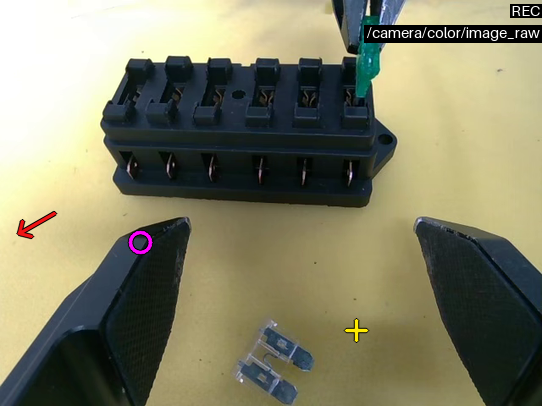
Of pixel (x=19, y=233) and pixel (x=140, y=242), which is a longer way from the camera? Pixel (x=19, y=233)
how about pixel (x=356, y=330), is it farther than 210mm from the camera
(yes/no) No
